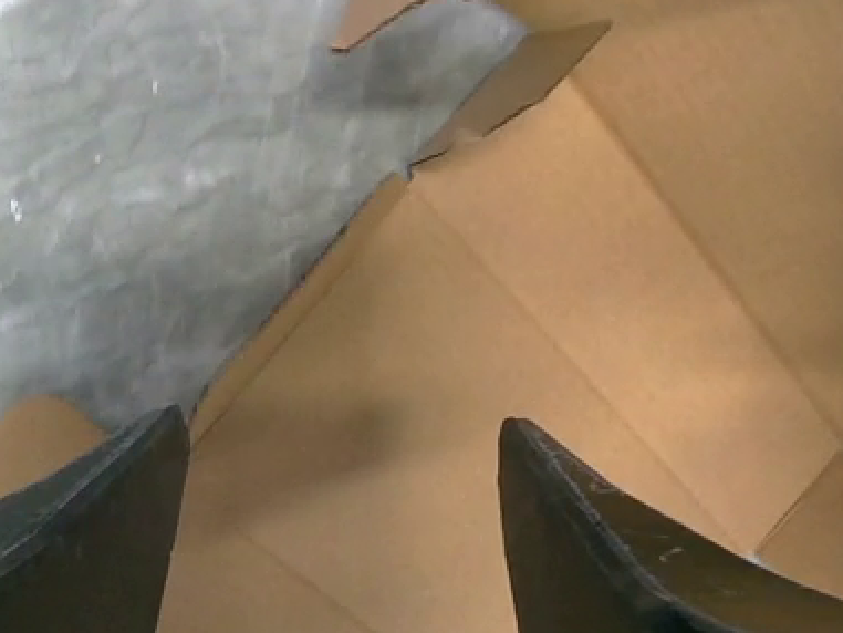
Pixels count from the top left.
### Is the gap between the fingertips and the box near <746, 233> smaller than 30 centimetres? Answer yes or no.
Yes.

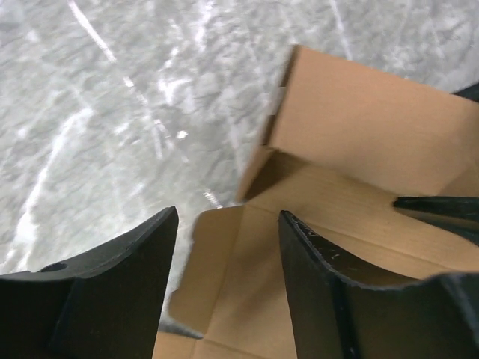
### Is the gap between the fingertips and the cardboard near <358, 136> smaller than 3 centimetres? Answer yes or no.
No.

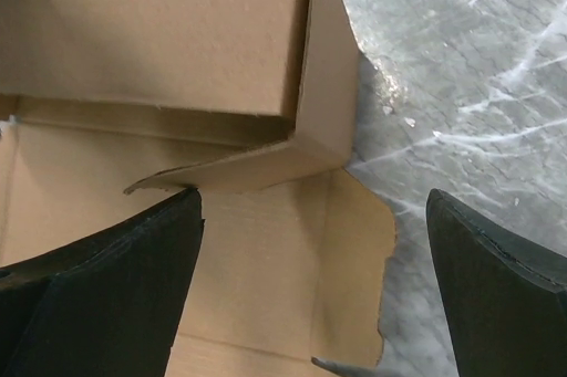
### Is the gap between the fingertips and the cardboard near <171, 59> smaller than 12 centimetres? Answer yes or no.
Yes.

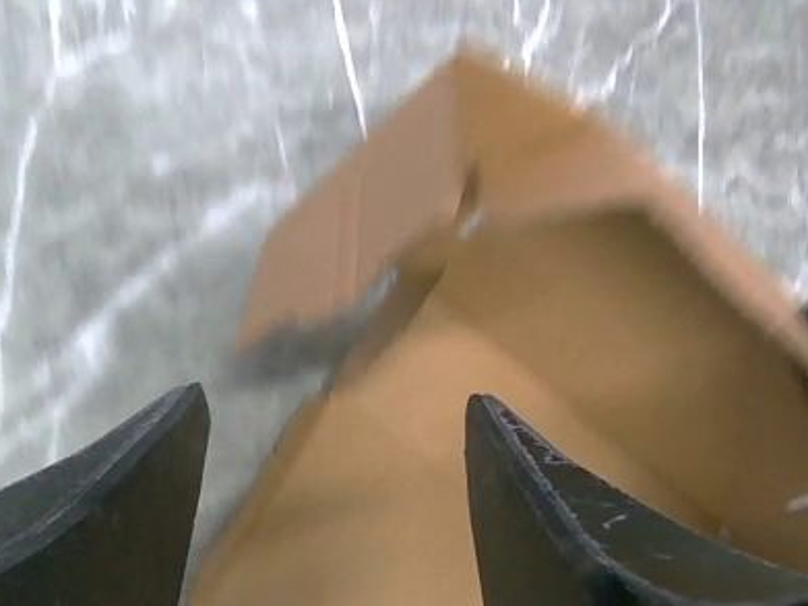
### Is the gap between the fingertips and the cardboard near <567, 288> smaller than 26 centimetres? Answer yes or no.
Yes.

